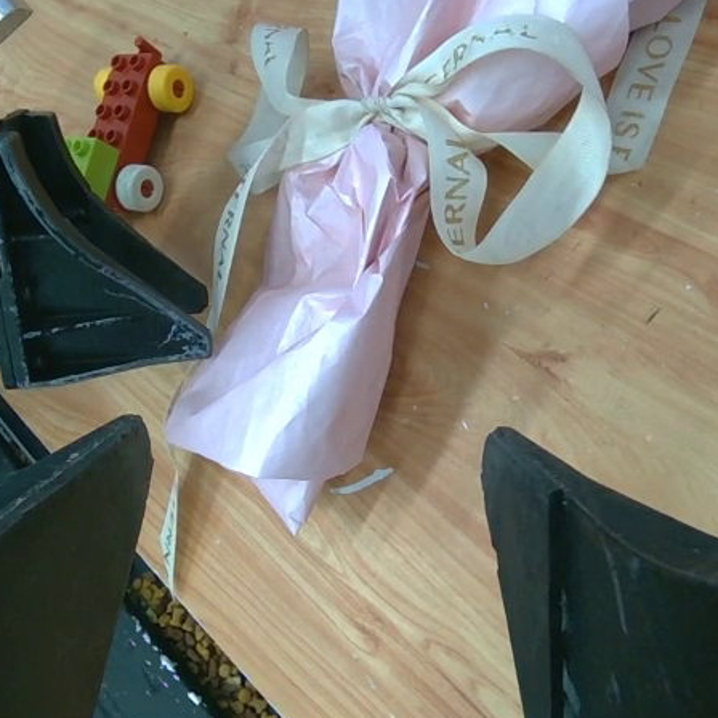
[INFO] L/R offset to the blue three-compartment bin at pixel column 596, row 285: blue three-compartment bin not found
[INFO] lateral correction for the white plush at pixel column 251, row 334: not in this picture
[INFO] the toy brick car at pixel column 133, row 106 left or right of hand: left
